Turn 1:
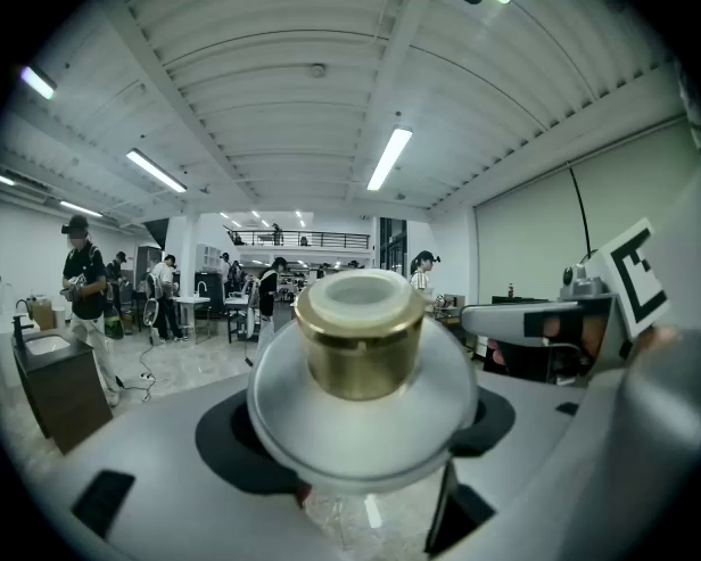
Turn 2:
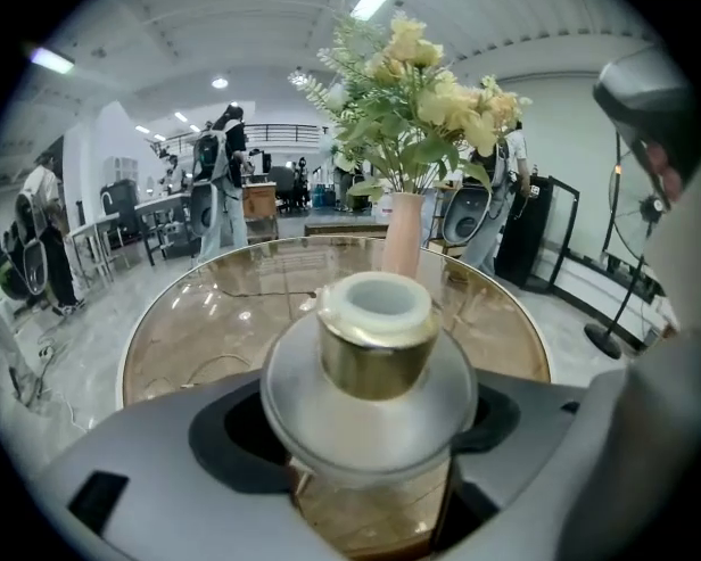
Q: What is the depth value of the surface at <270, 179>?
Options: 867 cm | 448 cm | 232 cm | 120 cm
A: 232 cm
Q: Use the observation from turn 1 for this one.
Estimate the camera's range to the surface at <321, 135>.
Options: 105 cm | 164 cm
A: 164 cm
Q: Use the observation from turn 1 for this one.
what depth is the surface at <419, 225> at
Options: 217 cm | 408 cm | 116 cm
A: 408 cm
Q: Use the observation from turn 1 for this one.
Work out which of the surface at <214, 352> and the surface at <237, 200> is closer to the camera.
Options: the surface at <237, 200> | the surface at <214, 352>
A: the surface at <214, 352>
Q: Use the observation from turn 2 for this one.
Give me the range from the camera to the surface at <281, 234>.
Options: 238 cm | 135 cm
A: 238 cm
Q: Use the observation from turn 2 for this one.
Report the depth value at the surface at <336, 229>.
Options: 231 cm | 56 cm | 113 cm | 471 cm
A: 231 cm
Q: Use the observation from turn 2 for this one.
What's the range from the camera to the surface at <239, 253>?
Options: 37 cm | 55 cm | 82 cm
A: 37 cm
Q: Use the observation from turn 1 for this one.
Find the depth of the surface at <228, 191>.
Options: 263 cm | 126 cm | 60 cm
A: 263 cm
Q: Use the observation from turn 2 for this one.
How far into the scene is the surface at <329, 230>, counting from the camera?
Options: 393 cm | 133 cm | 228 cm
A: 228 cm
